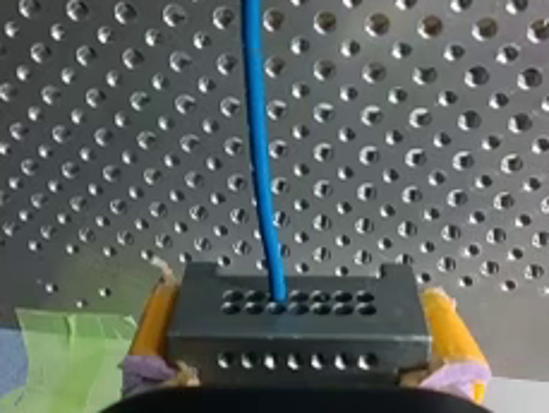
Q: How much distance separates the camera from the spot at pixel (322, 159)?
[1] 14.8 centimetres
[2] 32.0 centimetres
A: 2
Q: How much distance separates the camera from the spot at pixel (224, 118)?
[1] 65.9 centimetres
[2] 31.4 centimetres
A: 2
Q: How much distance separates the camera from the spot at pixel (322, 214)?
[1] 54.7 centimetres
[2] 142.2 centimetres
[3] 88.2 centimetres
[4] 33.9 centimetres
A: 4
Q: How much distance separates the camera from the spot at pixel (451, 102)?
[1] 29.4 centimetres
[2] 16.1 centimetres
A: 1
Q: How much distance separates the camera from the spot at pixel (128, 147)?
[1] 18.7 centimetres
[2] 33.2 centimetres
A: 2
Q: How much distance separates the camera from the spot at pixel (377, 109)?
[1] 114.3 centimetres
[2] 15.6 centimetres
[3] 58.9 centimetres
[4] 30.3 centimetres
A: 4
